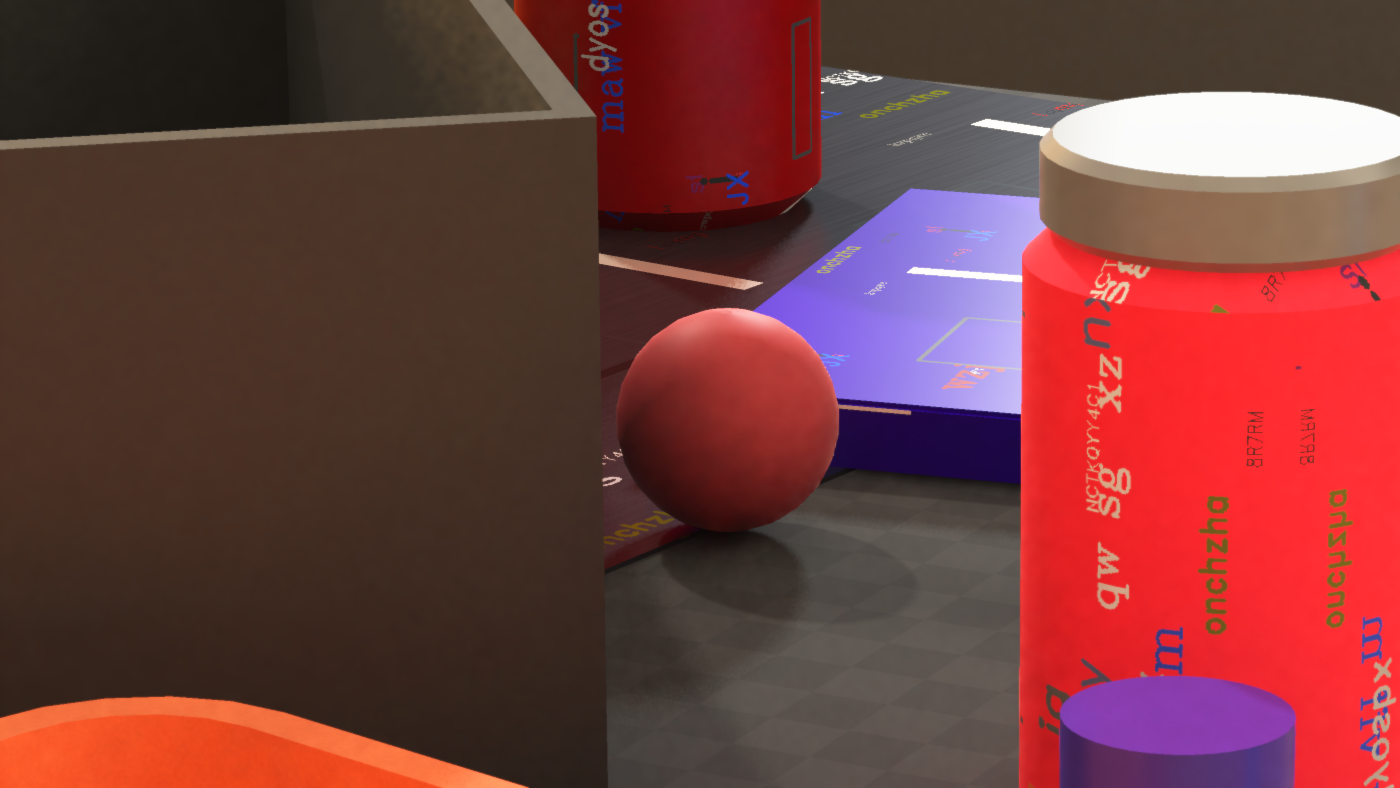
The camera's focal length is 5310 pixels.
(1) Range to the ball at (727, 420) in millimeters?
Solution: 997 mm
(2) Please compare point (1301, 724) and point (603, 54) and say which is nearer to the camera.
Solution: point (1301, 724)
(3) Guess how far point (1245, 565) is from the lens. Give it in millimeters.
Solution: 808 mm
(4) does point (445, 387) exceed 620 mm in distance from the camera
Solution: yes
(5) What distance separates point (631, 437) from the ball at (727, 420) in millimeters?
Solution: 22 mm
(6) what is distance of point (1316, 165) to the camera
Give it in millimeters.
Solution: 802 mm
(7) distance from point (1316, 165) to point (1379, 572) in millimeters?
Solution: 65 mm
